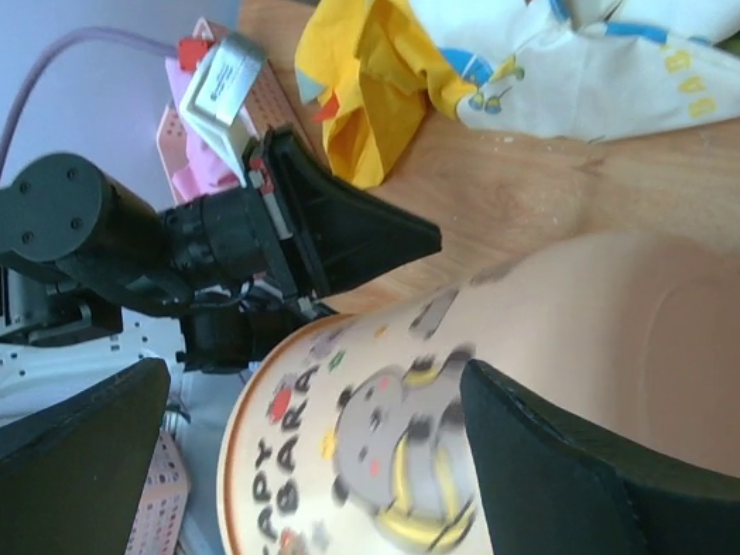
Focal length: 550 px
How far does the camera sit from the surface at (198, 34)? Approx. 27.5 in.
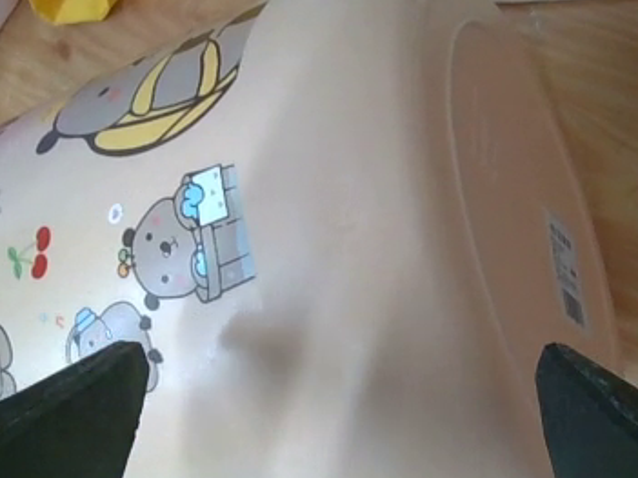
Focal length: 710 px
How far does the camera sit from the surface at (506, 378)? Approx. 6.2 in.
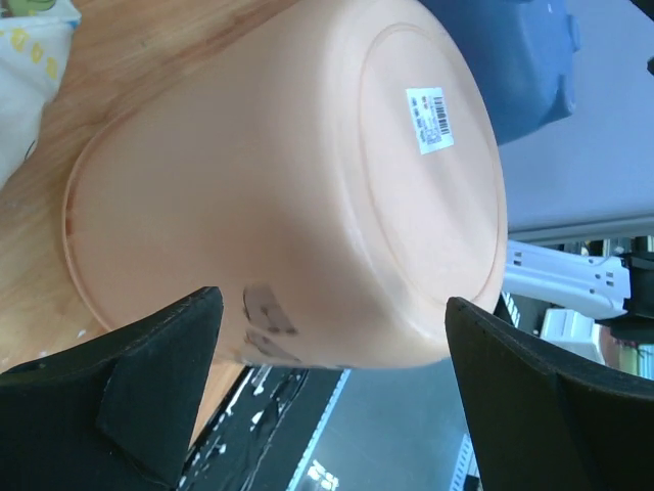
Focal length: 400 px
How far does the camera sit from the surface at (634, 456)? Approx. 2.3 in.
